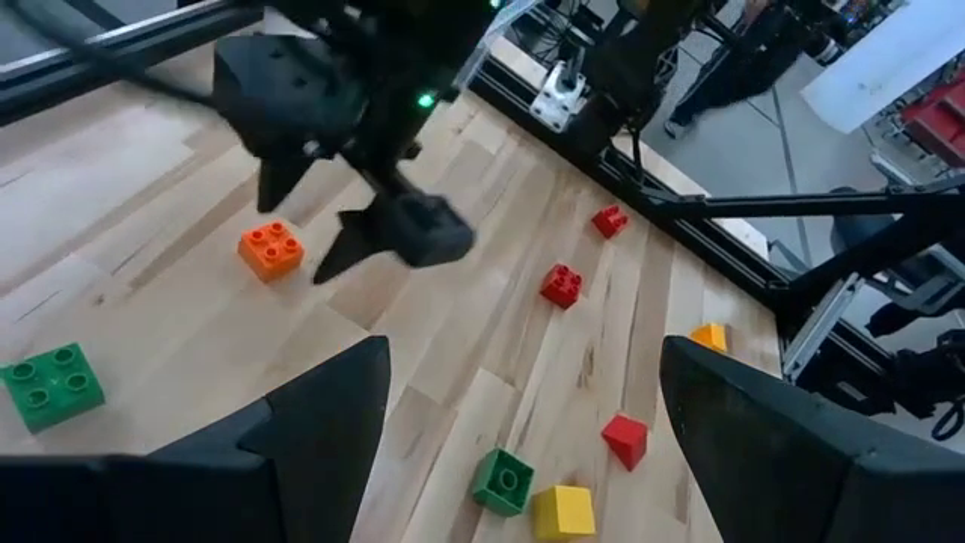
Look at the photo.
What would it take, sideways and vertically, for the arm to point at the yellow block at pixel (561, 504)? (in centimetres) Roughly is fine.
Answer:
4 centimetres right and 20 centimetres down to line up with the yellow block at pixel (561, 504).
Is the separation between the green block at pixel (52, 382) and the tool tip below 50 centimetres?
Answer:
Yes
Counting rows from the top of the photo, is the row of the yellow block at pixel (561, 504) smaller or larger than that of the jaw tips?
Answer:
The row number is larger for the yellow block at pixel (561, 504).
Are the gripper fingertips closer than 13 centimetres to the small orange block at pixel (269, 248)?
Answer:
No
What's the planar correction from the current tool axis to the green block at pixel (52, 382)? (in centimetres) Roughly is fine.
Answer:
In the end effector's frame, pointing the fingers straight at the green block at pixel (52, 382) calls for a shift of 23 centimetres left and 8 centimetres down.
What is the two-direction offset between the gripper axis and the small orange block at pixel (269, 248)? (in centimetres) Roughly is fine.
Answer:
The in-plane displacement from the gripper axis to the small orange block at pixel (269, 248) amounts to 16 centimetres left and 4 centimetres down.
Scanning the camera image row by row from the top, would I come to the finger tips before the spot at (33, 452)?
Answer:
Yes.
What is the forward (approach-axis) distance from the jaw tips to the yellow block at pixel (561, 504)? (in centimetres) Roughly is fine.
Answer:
16 centimetres.
